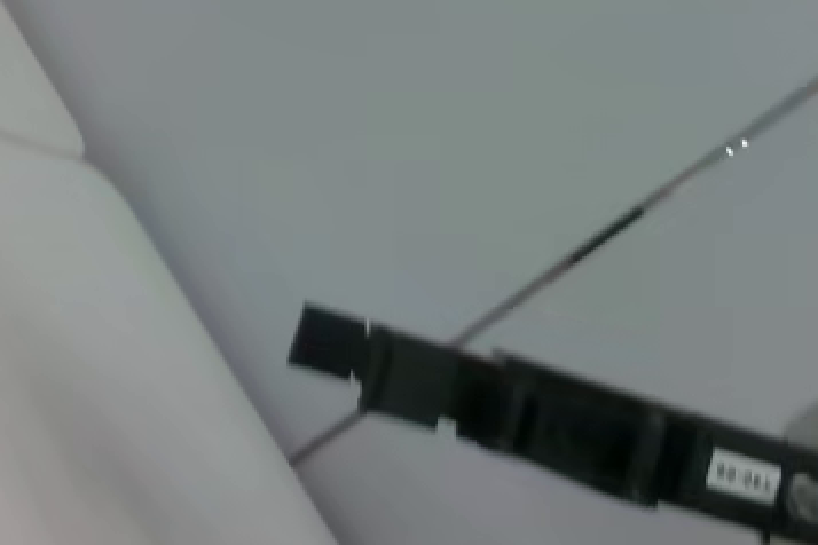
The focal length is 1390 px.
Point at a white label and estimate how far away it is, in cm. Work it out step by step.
Location: (741, 477)
Edge pixels: (709, 468), (778, 485)
Size in pixels = sqrt((778 - 709)^2 + (485 - 468)^2) = 71 px
Physical size: about 2.0 cm
Distance from the camera = focal length * physical size / size in pixels = 1390 * 2.0 / 71 = 39.2 cm
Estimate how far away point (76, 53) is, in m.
0.767
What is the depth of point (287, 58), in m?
0.731
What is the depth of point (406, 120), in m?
0.708
